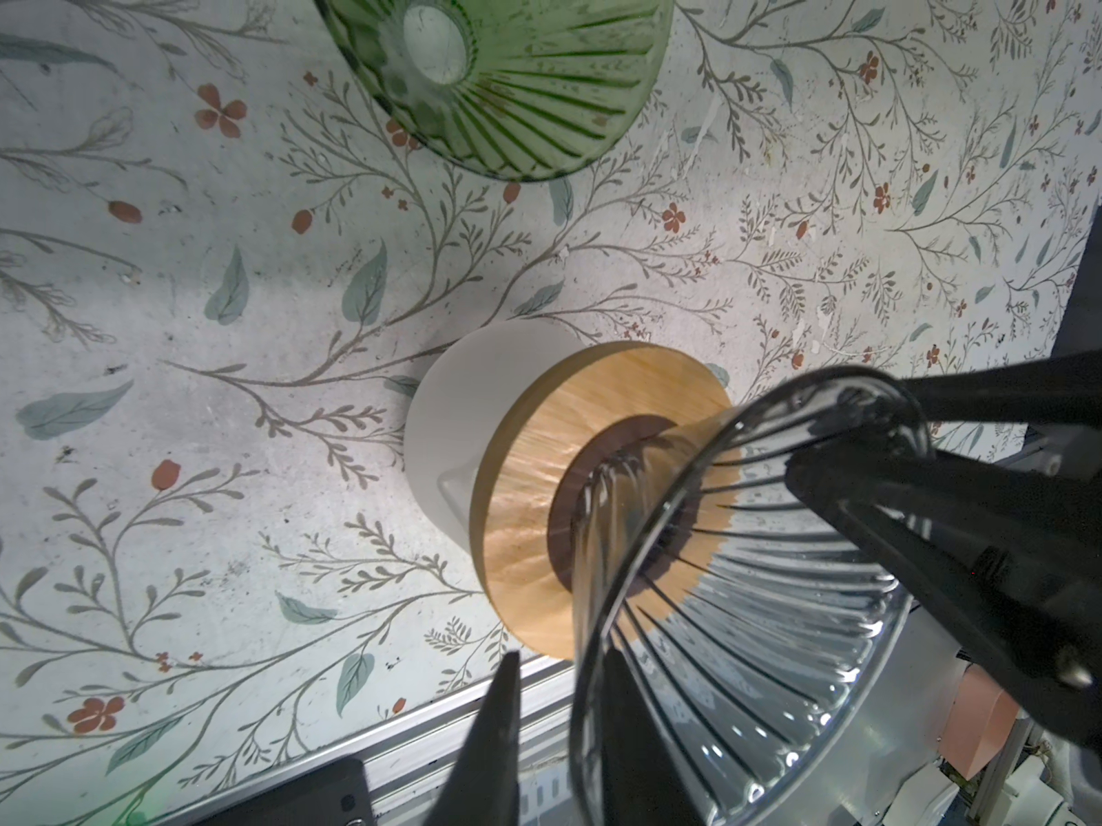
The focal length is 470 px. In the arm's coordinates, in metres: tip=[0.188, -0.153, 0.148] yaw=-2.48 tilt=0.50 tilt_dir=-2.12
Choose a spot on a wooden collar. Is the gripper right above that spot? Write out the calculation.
Wooden collar: at (542, 501)
Where the gripper would land: (486, 567)
Offset right in the picture ≈ 0.017 m
Offset up in the picture ≈ 0.016 m
Picture right, in the arm's axes = (cos(yaw), sin(yaw)) = (cos(-2.48), sin(-2.48)) = (-0.789, -0.614)
Picture up, in the arm's axes = (-sin(yaw), cos(yaw)) = (0.614, -0.789)
Move = offset right * picture right + offset up * picture up = 0.017 * (-0.789, -0.614) + 0.016 * (0.614, -0.789) = (-0.004, -0.023) m
New position = tip + move = (0.188, -0.153) + (-0.004, -0.023) = (0.184, -0.176) m
Length of the move = sqrt((-0.004)^2 + (-0.023)^2) = 0.023 m
Lined up (within 0.02 m)? 0.023 >= 0.02, so no
